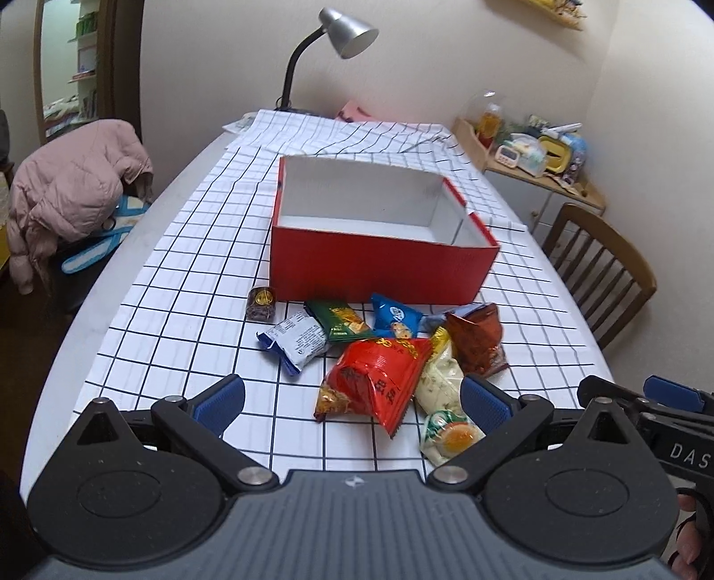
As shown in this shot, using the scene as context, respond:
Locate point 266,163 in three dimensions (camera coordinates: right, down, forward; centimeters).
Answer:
(-19.6, -29.8, 69.0)

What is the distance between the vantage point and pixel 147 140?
3.558 feet

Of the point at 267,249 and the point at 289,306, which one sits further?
the point at 267,249

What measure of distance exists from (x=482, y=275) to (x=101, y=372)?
47.1 centimetres

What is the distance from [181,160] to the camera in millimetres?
1171

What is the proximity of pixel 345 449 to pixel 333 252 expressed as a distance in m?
0.20

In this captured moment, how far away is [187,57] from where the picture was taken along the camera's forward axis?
879 millimetres

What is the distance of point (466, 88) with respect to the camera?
102.9 centimetres

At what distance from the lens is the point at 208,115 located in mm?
1056

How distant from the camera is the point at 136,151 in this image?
35.26 inches

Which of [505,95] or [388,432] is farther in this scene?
[505,95]

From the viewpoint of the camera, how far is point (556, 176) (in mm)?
1070

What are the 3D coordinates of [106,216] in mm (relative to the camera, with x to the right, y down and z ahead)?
(-753, -244, 792)

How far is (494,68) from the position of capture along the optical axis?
0.96m

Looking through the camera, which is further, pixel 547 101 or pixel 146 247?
pixel 547 101

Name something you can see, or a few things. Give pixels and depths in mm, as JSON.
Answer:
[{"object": "big red bag", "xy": [375, 379], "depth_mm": 264}, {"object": "open red box", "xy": [379, 263], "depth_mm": 377}, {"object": "checked tabletop", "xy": [179, 312], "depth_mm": 358}, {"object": "snack packets", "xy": [393, 357], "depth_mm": 283}]

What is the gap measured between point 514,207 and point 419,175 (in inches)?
26.21

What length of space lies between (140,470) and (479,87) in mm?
1379
